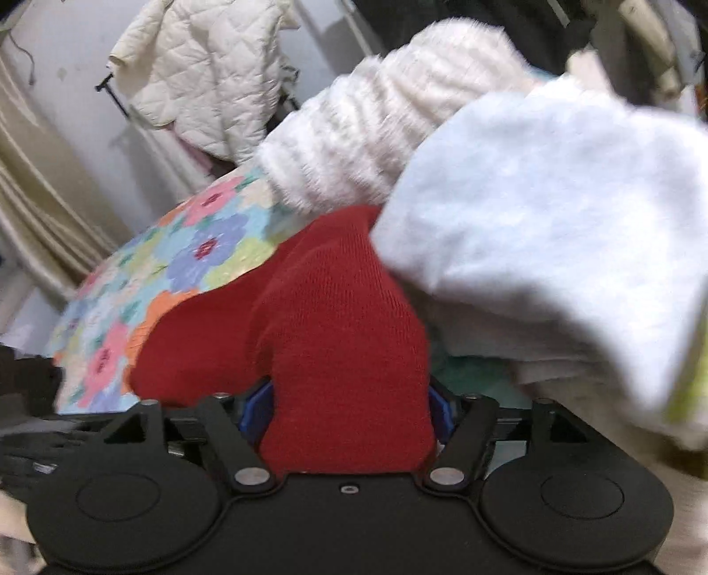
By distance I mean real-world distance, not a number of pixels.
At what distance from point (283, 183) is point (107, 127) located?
148.0 cm

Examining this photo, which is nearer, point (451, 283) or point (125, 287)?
point (451, 283)

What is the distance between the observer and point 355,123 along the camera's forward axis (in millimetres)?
237

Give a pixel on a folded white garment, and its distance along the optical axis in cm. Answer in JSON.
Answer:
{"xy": [553, 212], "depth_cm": 11.2}

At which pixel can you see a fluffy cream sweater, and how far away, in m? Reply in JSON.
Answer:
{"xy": [390, 115], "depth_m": 0.228}

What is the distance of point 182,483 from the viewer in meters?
0.05

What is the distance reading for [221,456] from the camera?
0.06m

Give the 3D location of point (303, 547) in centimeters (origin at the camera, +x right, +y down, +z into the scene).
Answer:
(-0.7, 3.7, 4.0)

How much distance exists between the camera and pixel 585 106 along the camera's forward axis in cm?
11.2

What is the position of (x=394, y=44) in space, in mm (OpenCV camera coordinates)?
(128, -723, 690)

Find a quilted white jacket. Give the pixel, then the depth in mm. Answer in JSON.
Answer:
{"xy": [204, 71], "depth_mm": 685}

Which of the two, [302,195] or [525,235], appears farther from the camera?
[302,195]

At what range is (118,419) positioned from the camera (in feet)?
0.24

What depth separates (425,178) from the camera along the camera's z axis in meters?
0.18

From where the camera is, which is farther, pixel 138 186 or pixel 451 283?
pixel 138 186

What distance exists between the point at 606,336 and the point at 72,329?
95.6 cm

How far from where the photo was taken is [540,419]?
0.247 ft

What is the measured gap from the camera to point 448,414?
0.306 ft

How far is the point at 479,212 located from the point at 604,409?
10.3cm

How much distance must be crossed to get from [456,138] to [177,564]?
0.715 feet
